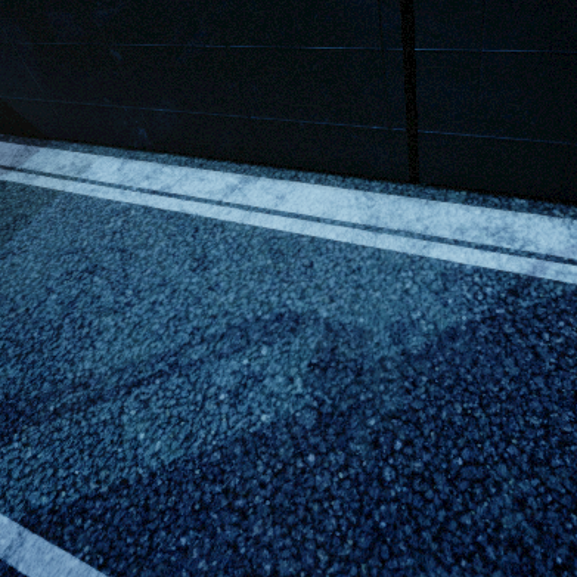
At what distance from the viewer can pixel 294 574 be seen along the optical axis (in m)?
2.80

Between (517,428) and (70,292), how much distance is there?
12.8 ft

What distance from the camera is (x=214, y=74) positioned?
4.47 meters

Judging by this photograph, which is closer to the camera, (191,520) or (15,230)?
(191,520)

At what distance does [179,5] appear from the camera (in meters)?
4.02

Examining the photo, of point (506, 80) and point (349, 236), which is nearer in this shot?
point (506, 80)

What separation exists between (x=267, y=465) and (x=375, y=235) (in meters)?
2.10

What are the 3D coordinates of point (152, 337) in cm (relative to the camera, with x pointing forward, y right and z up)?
(406, -109, -37)

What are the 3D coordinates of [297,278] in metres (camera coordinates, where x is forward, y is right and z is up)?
(4.10, 0.09, 0.11)

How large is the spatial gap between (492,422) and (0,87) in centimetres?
690

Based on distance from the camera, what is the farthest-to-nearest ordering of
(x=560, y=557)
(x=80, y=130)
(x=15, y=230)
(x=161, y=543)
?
(x=80, y=130)
(x=15, y=230)
(x=161, y=543)
(x=560, y=557)

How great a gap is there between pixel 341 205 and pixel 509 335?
1986 millimetres

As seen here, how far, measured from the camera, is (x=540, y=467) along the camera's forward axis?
2795 millimetres

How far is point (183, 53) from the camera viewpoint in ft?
14.5

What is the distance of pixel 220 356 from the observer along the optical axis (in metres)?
3.79

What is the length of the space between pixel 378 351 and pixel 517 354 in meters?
0.95

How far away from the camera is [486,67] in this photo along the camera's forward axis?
3271 mm

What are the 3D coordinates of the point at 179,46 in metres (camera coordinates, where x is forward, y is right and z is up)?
(4.38, -1.04, 2.35)

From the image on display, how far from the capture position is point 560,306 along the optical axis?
11.0ft

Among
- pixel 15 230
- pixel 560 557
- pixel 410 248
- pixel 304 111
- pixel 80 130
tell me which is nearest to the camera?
pixel 560 557

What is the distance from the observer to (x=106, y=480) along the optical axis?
3397 mm

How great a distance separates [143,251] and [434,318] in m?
2.86

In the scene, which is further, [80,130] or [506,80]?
[80,130]
